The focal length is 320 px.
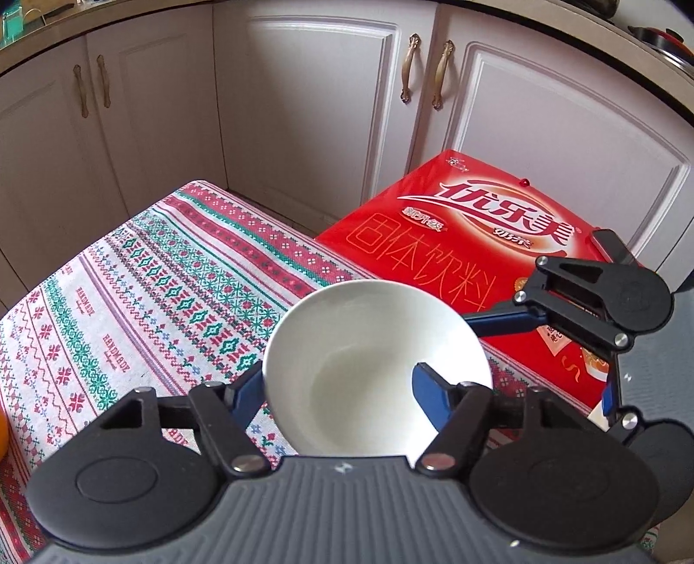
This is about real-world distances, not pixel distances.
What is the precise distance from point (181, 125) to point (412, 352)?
0.920 meters

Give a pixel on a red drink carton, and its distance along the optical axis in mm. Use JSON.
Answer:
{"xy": [469, 234], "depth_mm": 318}

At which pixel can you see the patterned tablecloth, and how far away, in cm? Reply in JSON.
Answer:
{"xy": [165, 286], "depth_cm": 23.1}

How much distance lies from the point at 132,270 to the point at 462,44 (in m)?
0.588

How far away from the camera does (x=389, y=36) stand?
45.4cm

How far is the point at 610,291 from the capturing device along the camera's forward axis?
0.121 meters

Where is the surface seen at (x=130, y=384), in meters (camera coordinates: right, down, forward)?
(-0.142, 0.062, 0.176)

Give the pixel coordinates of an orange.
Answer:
(2, 438)

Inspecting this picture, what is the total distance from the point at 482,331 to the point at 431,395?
6.5 centimetres

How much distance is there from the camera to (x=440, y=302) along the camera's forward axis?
0.174 m

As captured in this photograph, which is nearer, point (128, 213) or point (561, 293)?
point (561, 293)

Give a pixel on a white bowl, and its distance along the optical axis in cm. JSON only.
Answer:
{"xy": [369, 365], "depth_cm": 18.4}

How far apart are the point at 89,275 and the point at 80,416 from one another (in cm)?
13.6

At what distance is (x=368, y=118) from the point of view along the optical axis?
0.605m

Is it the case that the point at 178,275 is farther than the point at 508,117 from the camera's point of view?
No

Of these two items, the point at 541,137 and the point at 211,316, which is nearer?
the point at 211,316

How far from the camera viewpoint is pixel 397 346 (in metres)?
0.185

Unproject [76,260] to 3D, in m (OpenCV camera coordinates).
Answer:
(-0.265, -0.031, 0.238)

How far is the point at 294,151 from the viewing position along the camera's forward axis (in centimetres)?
79.0

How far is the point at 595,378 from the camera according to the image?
0.221m

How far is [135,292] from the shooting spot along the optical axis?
22.3cm
